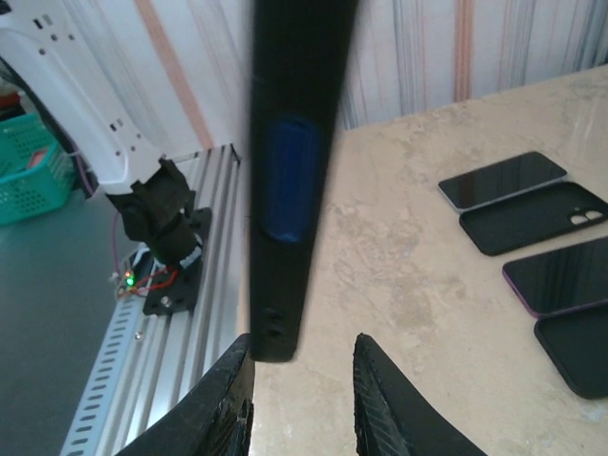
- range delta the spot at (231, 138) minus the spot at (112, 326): 29.6 cm.
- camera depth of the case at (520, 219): 44.1 cm.
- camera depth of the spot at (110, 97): 39.6 cm.
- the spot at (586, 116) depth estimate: 56.3 cm.
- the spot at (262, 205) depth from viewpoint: 6.0 cm.
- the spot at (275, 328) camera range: 8.2 cm.
